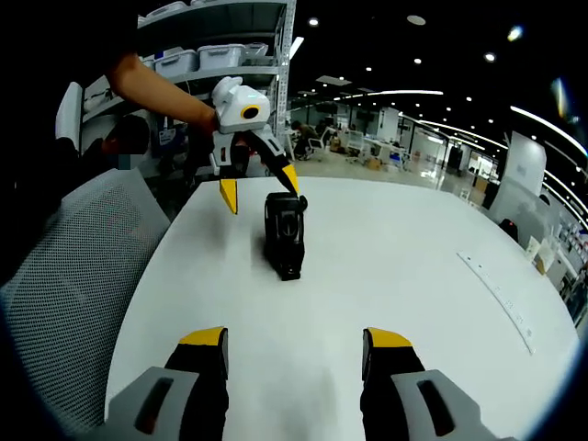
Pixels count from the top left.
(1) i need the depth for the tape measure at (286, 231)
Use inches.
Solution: The tape measure at (286, 231) sits about 9.0 in away.
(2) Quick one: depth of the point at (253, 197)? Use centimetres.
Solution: Approximately 44.6 cm.
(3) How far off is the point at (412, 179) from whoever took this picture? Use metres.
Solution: 3.609 m or so.
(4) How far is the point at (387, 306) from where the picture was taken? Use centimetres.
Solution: It's 20.5 cm away.
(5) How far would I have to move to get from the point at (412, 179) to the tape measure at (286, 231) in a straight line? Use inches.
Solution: They're about 174.2 in apart.
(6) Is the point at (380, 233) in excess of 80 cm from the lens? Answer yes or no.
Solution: no
